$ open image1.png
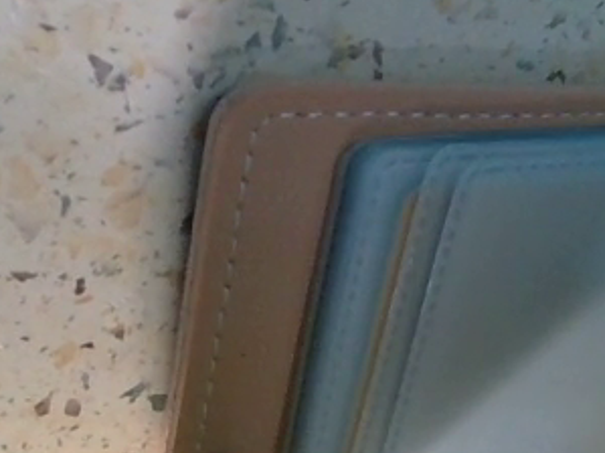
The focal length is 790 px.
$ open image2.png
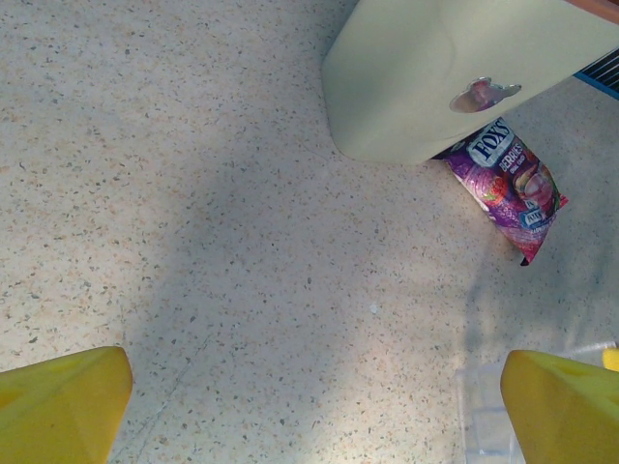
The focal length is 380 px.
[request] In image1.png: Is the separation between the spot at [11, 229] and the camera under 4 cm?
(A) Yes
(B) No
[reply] B
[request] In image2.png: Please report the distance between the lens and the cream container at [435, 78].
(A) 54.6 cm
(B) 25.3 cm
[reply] B
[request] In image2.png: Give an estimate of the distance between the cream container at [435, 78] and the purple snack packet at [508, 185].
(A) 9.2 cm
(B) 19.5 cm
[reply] B
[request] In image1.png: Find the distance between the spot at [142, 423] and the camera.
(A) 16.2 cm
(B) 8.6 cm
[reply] B
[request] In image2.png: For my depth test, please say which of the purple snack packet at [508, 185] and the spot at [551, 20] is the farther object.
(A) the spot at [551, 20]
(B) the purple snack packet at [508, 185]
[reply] B
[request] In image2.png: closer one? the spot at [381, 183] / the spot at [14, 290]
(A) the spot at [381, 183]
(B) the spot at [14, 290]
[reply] B
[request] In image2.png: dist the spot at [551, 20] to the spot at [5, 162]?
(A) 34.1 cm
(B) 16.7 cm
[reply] A
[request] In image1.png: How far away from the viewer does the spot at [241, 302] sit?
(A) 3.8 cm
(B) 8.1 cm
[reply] B
